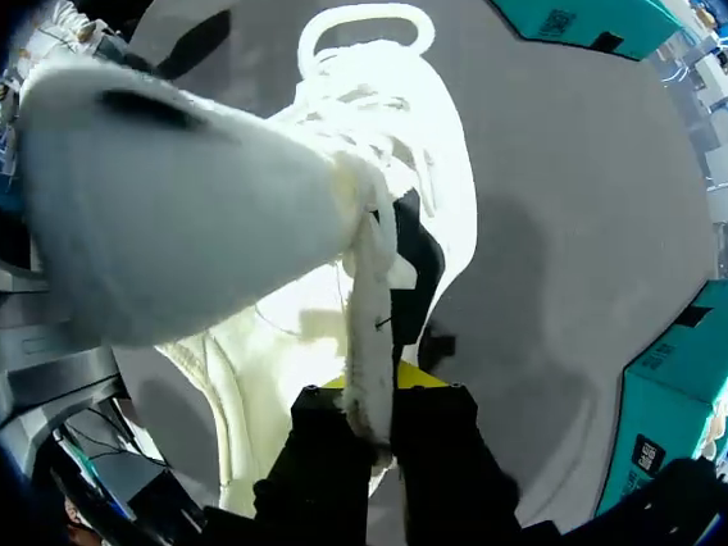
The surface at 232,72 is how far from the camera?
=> around 22 centimeters
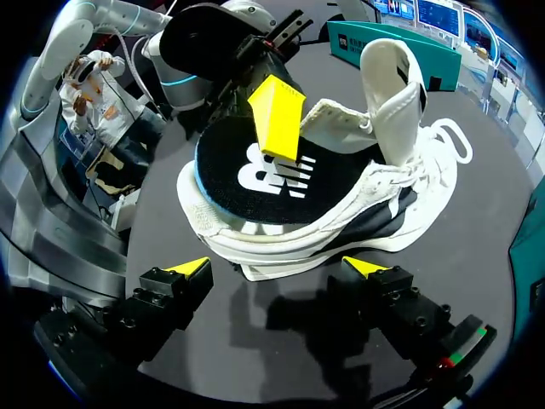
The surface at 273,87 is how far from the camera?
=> around 8 centimeters
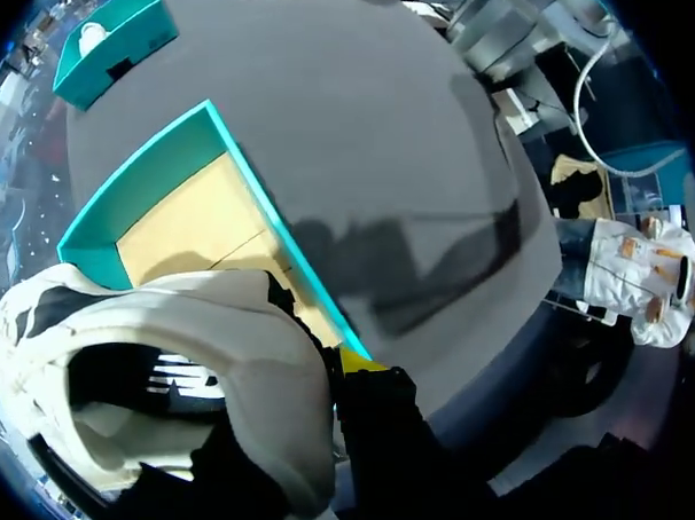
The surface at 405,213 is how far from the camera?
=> around 39 centimeters
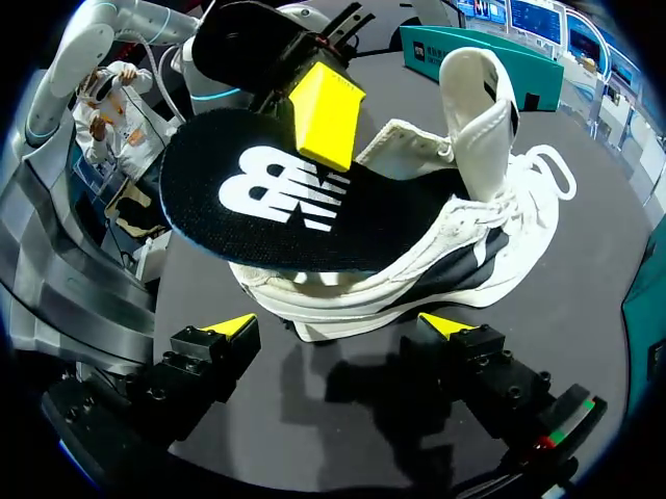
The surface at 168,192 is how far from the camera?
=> around 4 centimeters
